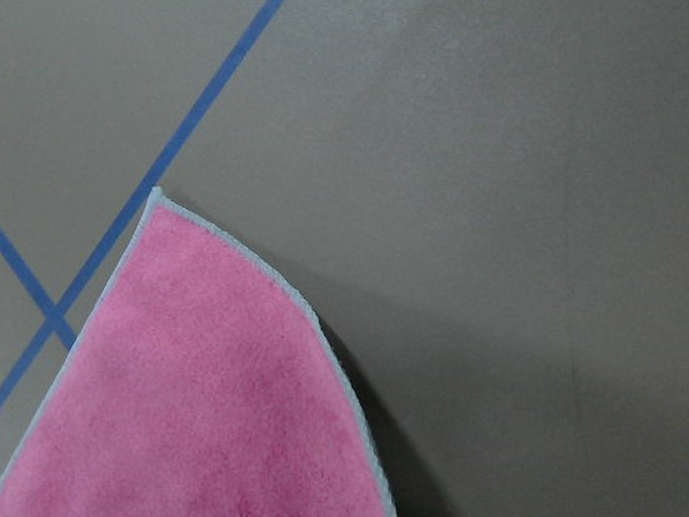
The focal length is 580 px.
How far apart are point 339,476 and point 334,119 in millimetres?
160

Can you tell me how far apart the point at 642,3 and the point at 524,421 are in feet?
0.54

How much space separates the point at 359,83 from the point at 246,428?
168 mm

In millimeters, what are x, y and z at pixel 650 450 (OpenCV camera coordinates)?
(104, 65, 193)

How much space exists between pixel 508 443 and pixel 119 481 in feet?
0.63

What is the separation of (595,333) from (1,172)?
0.38 metres

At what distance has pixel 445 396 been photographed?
22.6 cm

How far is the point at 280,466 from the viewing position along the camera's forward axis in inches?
9.76

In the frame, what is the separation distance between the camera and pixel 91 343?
31.2cm

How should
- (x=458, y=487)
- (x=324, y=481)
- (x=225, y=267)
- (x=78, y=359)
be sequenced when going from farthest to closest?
(x=78, y=359) > (x=225, y=267) > (x=324, y=481) > (x=458, y=487)

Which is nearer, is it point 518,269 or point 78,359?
point 518,269

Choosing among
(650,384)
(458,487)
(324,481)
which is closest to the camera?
(650,384)

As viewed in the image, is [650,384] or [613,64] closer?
[650,384]

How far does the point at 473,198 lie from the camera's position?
238 mm

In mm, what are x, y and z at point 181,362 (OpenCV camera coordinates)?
(-80, 51, 282)

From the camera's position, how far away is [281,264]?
0.27 metres

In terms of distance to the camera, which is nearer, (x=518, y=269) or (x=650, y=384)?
(x=650, y=384)

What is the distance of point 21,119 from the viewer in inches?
15.21

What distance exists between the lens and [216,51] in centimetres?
31.8

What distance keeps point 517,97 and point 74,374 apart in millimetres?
265

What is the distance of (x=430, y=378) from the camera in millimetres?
230

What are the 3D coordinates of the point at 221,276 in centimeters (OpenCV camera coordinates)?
(-6.0, 0.9, 28.3)

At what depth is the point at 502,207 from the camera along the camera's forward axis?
0.23 metres
